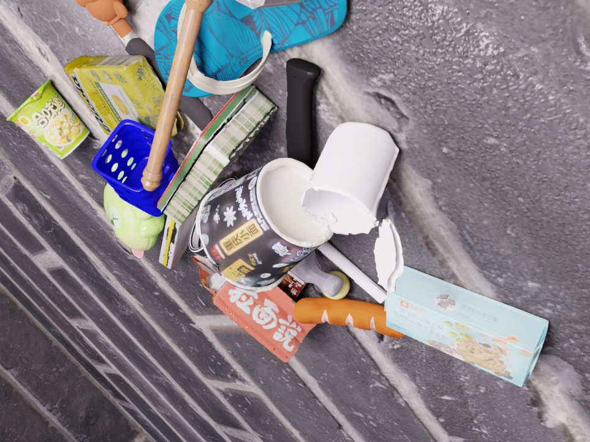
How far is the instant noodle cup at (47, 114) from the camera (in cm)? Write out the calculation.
Opposite edges: (28, 97), (76, 148)
Real size across the view ≈ 11.9 cm
Size in the image = √((76 - 28)² + (148 - 97)²) = 70 px
Focal length ≈ 560 px
Distance = focal length · real size / size in the image = 560 · 11.9 / 70 = 95.2 cm
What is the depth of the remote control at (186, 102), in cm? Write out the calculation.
Opposite edges: (129, 40), (207, 124)
Real size across the view ≈ 15.0 cm
Size in the image = √((207 - 129)² + (124 - 40)²) = 115 px
Distance = focal length · real size / size in the image = 560 · 15.0 / 115 = 73.0 cm
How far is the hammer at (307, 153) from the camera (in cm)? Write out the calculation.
Opposite edges: (292, 58), (325, 296)
Real size across the view ≈ 29.3 cm
Size in the image = √((325 - 292)² + (296 - 58)²) = 240 px
Distance = focal length · real size / size in the image = 560 · 29.3 / 240 = 68.4 cm
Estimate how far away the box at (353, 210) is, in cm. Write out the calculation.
Opposite edges: (374, 125), (380, 286)
Real size across the view ≈ 16.1 cm
Size in the image = √((380 - 374)² + (286 - 125)²) = 161 px
Distance = focal length · real size / size in the image = 560 · 16.1 / 161 = 56.0 cm
